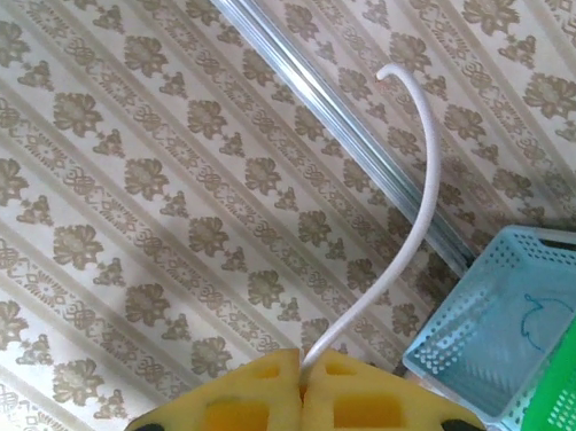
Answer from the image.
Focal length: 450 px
the spot at (92, 4) depth from viewpoint ... 675 millimetres
depth reading for the spot at (319, 331) ... 814 millimetres
the spot at (499, 51) depth (from camera) ... 533 millimetres
distance camera to the spot at (335, 206) ... 838 millimetres
the spot at (414, 125) depth from viewpoint ... 742 millimetres
the spot at (243, 320) farther than the spot at (515, 406) by ... 234 millimetres
distance the spot at (92, 4) to the spot at (319, 331) ... 656 millimetres
